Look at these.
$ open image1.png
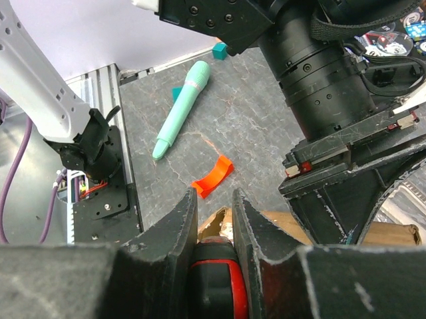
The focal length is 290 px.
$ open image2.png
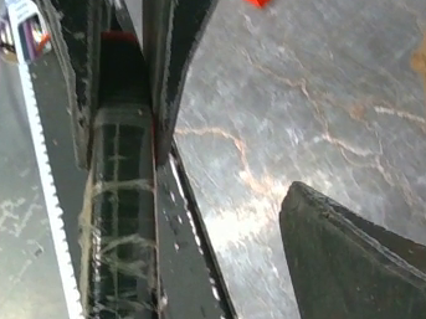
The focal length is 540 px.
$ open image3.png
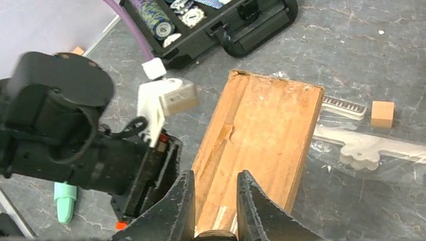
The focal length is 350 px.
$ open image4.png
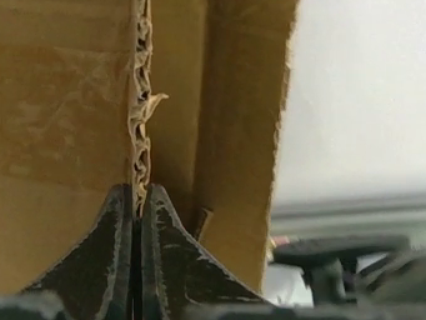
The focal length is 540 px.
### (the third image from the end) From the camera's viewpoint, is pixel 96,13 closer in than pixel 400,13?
Yes

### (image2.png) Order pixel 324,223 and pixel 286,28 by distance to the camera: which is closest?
Going with pixel 324,223.

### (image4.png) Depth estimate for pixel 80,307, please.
About 7.2 centimeters from the camera.

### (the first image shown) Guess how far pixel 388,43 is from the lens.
Pixel 388,43 sits about 50.4 centimeters away.

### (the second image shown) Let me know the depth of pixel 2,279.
46.9 centimeters, roughly.

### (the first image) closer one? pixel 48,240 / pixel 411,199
Pixel 411,199 is closer.

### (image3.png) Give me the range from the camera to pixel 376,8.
Close to 52.6 centimeters.

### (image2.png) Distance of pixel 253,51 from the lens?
Somewhere near 44.3 centimeters.

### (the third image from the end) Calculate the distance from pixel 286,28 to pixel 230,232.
16.9 centimeters

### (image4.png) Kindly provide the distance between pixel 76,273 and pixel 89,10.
The distance is about 8.1 centimeters.

